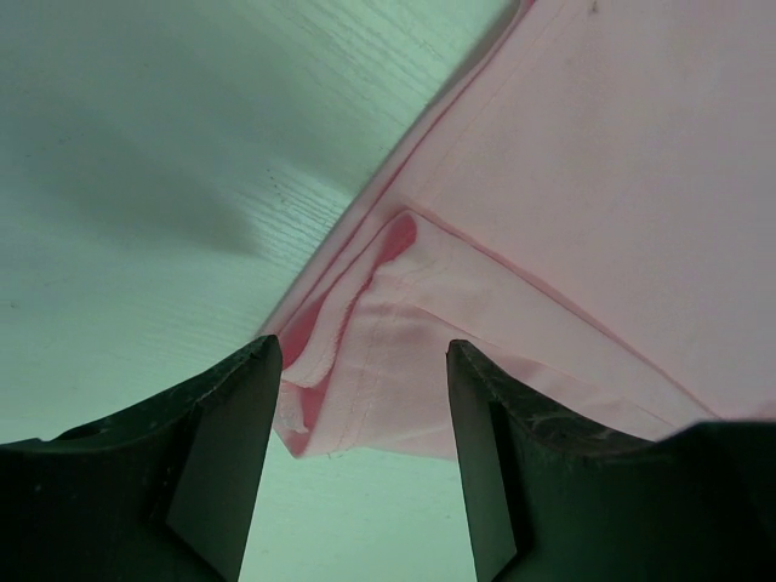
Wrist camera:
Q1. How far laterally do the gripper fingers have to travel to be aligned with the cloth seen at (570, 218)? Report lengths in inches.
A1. Right 3.4 inches.

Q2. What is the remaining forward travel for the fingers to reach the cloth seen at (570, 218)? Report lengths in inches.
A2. Approx. 2.9 inches.

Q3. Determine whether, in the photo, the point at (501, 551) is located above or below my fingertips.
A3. Below.

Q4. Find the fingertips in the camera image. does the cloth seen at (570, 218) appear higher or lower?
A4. Higher.

